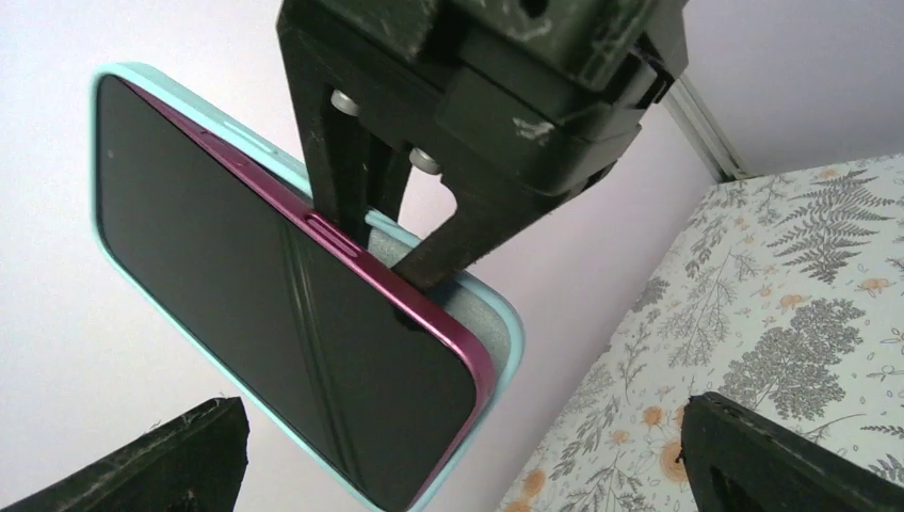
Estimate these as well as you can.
lateral correction for the case at (501, 325): 0.9 cm right.
Wrist-cam up/down from the gripper axis toward the case at (501, 325): Up.
fingers to the case at (501, 325) forward along the tool axis: 2.0 cm.
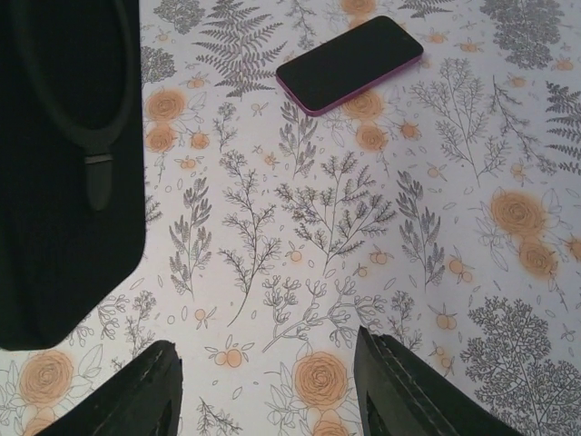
lateral correction for the pink-edged phone at (348, 64): 7.1 cm right.
Wrist-cam up/down from the gripper axis toward the pink-edged phone at (348, 64): Up.
fingers to the pink-edged phone at (348, 64) forward along the tool axis: 35.9 cm.
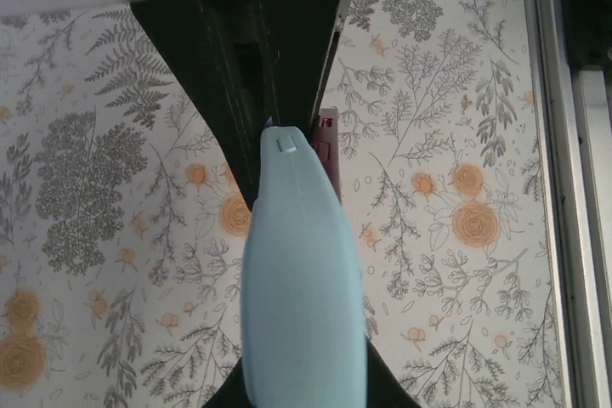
Wrist-cam up/down from the gripper axis toward the pale blue phone case at (303, 280): Up.
